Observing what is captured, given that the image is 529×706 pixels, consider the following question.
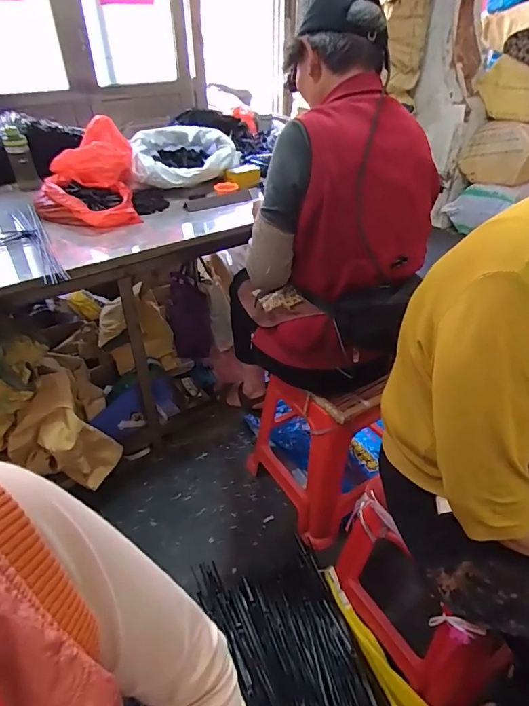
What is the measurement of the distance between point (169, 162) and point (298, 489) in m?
1.088

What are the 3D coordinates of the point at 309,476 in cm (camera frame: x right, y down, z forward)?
(12.3, 33.6, 118.6)

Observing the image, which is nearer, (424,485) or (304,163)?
(424,485)

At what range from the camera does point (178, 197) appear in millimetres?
1377

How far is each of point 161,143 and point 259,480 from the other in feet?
3.794

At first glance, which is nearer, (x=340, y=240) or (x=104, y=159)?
(x=340, y=240)

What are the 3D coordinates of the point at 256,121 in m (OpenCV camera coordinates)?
(-0.037, -1.011, 1.904)

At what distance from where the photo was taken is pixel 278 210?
838mm

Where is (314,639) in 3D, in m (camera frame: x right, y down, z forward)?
(0.115, 0.661, 1.006)

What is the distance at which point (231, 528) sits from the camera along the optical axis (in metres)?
1.293

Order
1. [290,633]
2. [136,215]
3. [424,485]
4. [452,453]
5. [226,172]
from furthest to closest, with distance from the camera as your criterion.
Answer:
1. [226,172]
2. [136,215]
3. [290,633]
4. [424,485]
5. [452,453]

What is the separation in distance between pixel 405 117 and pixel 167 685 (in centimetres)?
90.0

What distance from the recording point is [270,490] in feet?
4.493

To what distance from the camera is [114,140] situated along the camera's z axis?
50.94 inches

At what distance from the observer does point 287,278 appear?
3.010 ft

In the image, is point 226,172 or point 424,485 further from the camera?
point 226,172

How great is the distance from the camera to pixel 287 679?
36.63 inches

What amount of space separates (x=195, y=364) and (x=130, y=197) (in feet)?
2.226

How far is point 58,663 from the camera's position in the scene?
200 millimetres

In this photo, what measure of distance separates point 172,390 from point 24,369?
41.9 centimetres

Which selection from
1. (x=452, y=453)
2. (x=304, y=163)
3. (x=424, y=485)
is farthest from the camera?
(x=304, y=163)

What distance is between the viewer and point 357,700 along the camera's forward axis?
912 millimetres

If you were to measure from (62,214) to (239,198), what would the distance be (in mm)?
505
